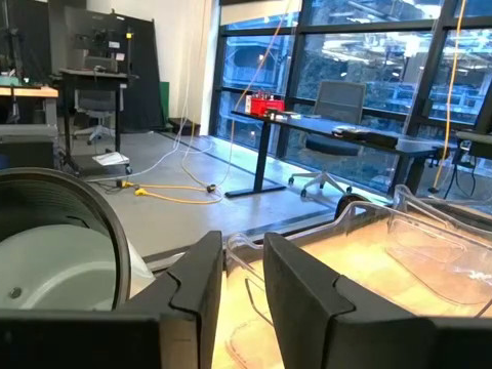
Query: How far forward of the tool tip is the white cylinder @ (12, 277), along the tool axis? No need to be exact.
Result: 4 cm
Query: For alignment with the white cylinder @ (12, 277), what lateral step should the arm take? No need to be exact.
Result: 11 cm to the left
